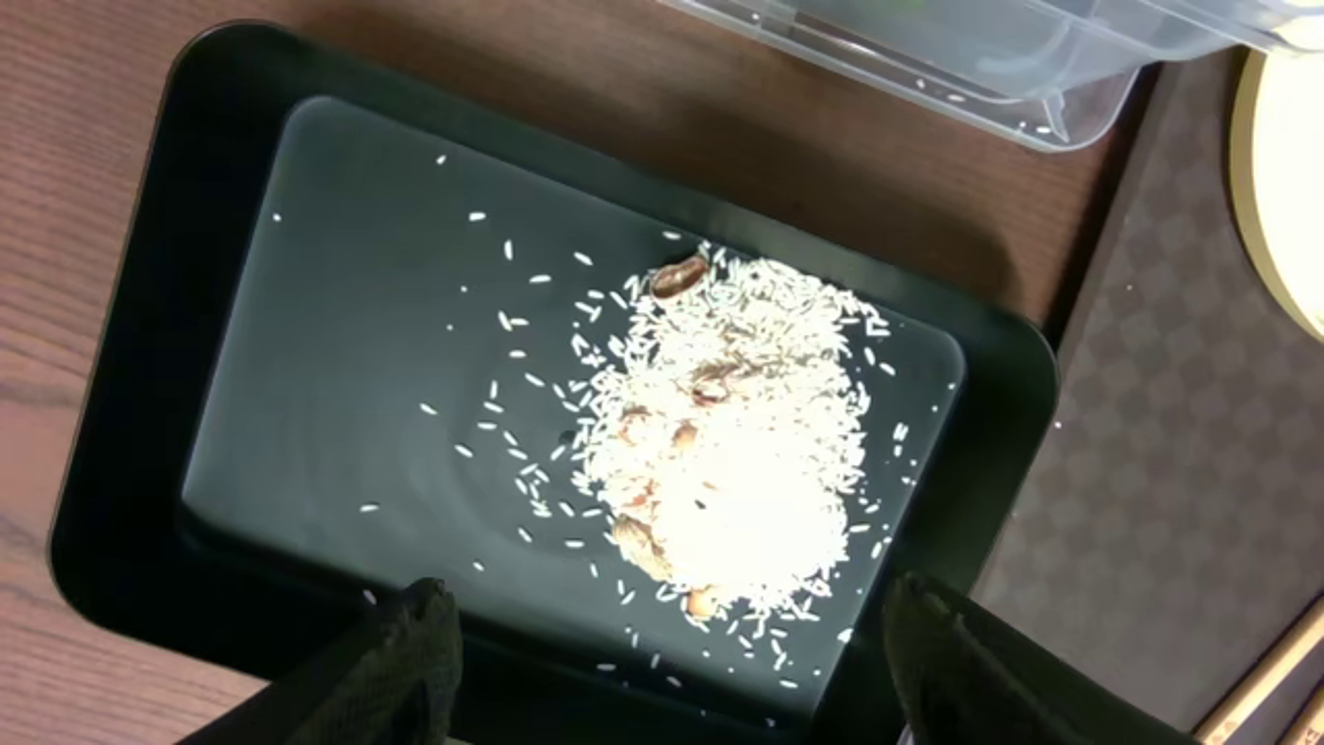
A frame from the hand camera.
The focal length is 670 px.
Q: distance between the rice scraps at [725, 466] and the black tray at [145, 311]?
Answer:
7.3 inches
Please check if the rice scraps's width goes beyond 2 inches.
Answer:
Yes
